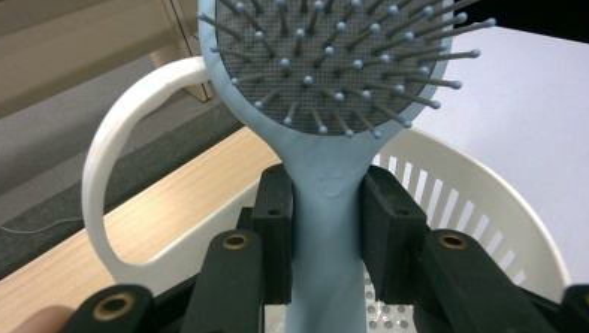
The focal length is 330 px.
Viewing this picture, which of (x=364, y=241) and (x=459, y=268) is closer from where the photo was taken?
(x=459, y=268)

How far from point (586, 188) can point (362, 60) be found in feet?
0.830

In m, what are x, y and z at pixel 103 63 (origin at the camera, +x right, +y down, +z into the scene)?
(-0.799, -0.433, 1.362)

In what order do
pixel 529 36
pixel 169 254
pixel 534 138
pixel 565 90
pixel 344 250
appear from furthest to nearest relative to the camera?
pixel 529 36
pixel 565 90
pixel 534 138
pixel 169 254
pixel 344 250

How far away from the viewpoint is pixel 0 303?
0.254 metres

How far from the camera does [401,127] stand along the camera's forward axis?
88mm

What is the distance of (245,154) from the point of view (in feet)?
1.155

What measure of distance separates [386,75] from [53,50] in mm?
1542

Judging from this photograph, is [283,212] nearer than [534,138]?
Yes

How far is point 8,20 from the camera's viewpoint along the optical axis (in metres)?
1.117

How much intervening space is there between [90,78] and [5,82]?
0.272 metres

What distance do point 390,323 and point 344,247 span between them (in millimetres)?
117

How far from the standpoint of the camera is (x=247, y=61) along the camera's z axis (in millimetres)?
81

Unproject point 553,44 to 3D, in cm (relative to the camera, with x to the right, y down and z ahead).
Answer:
(30.0, -14.2, 37.0)

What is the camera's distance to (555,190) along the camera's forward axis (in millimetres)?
236

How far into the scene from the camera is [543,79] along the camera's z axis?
32.8 centimetres

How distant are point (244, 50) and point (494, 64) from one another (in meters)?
0.371

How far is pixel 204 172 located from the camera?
339 millimetres

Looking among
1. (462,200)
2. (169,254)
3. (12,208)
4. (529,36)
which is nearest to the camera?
(169,254)

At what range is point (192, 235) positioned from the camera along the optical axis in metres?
0.124

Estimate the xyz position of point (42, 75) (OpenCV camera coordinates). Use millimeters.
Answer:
(-969, -351, 1250)

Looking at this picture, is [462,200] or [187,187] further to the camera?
[187,187]

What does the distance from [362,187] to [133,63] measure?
2468 millimetres
